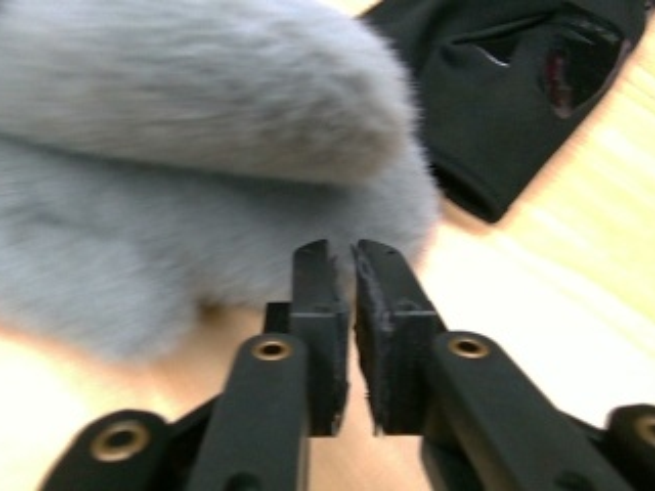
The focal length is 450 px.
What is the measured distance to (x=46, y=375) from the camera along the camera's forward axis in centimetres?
12.1

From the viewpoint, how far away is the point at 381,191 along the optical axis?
0.104 metres

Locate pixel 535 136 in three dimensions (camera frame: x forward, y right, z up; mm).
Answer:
(162, 74, 39)

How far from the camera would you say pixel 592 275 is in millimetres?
147

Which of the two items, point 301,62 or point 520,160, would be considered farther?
point 520,160

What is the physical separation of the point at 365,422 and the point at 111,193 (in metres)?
0.091

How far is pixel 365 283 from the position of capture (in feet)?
0.283

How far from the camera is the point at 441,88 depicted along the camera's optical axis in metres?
0.163

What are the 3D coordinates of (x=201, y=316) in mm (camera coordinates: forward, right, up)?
(133, -38, -21)

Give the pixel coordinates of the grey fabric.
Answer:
(127, 154)

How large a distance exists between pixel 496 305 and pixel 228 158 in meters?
0.097

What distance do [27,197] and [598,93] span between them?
0.203 m

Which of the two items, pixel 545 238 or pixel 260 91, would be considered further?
pixel 545 238

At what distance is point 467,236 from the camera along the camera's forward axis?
0.152 metres

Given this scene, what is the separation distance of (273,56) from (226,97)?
0.010 metres

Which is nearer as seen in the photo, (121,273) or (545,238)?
(121,273)

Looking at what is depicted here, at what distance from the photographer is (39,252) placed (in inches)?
4.50

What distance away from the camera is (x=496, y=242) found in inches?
5.95
